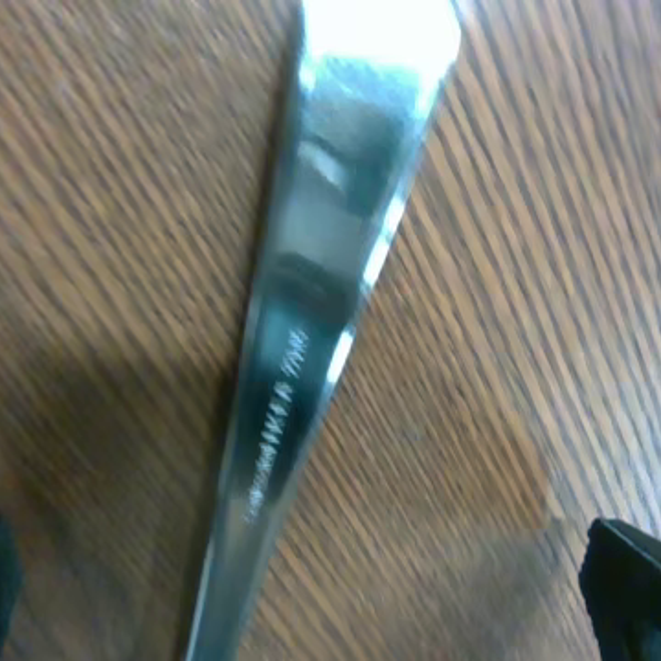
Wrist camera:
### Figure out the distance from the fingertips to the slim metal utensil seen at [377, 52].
7.3 cm

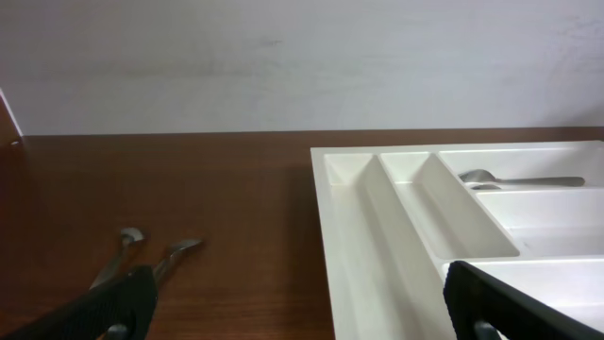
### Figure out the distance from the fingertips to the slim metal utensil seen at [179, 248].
28.2 cm

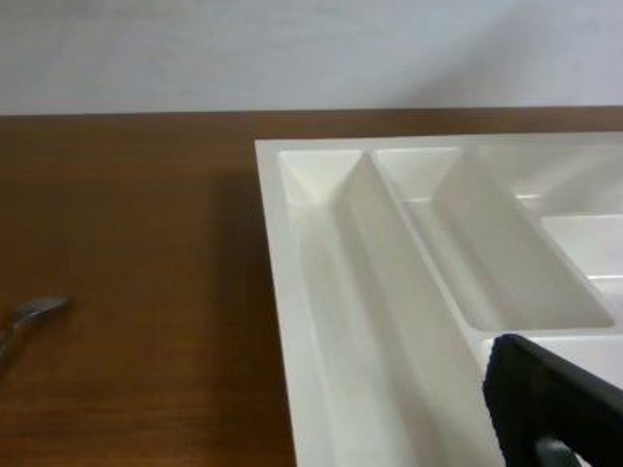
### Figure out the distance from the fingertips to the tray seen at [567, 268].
28.4 cm

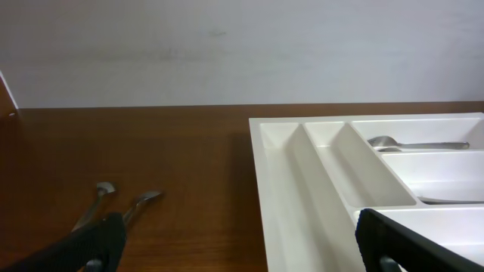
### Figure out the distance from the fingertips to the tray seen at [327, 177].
24.0 cm

